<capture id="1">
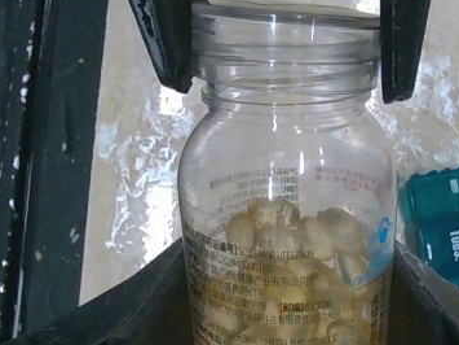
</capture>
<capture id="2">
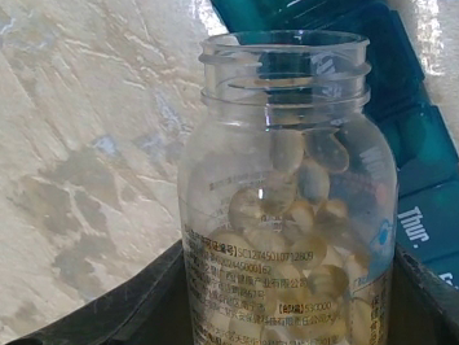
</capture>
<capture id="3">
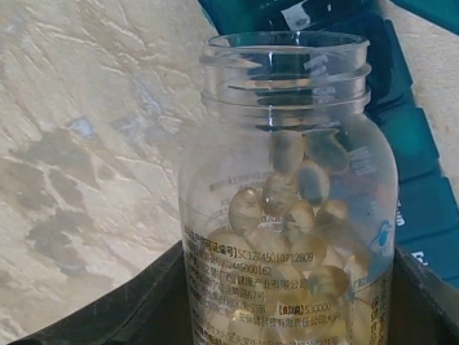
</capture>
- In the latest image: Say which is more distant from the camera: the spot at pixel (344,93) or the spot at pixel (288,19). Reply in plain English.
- Probably the spot at pixel (288,19).
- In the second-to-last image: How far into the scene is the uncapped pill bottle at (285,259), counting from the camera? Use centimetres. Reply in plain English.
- Roughly 10.0 centimetres from the viewpoint.
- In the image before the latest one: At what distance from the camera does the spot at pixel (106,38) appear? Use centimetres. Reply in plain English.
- Maybe 16.2 centimetres.
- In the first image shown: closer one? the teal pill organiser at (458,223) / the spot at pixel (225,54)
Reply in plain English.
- It looks like the spot at pixel (225,54) is nearer.
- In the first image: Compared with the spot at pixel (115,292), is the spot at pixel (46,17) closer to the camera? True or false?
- False
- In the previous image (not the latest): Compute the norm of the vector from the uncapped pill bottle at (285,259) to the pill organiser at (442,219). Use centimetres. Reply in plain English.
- About 7.4 centimetres apart.
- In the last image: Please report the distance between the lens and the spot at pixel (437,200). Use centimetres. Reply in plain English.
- Close to 15.7 centimetres.
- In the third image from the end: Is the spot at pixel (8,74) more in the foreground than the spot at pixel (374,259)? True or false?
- False
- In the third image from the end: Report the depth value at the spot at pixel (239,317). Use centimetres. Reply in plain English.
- Around 10.7 centimetres.
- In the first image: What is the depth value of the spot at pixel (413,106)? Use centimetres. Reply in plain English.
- The spot at pixel (413,106) sits about 29.6 centimetres away.
